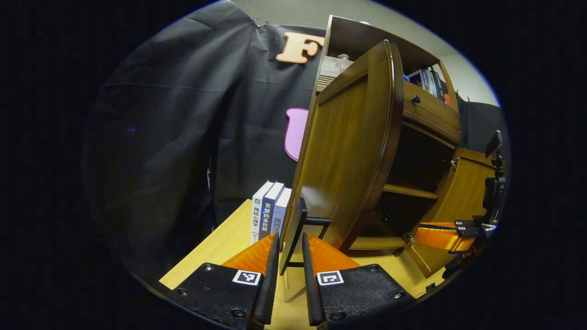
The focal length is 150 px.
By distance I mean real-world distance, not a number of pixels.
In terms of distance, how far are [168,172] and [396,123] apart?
0.625 meters

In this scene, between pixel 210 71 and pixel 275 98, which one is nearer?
pixel 210 71

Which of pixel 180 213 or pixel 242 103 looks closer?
pixel 180 213

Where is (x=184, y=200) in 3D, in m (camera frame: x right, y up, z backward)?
(-0.479, -0.161, -0.494)

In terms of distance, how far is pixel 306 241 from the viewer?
0.371 feet

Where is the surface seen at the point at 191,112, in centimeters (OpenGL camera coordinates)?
(-38.6, 24.0, -41.2)

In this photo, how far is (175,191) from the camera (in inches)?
17.50

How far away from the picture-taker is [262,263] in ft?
0.266

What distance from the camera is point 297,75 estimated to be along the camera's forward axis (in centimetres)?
59.2

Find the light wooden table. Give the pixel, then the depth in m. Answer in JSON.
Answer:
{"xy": [219, 248], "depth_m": 0.378}

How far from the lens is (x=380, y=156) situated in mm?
85

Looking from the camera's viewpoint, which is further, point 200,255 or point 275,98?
point 275,98

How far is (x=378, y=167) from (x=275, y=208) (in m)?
0.327

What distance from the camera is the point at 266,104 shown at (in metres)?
0.654

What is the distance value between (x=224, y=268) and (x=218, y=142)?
2.210 feet

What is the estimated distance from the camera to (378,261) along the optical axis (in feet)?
1.261

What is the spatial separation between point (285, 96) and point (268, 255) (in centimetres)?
71.5

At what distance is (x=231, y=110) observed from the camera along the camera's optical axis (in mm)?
609
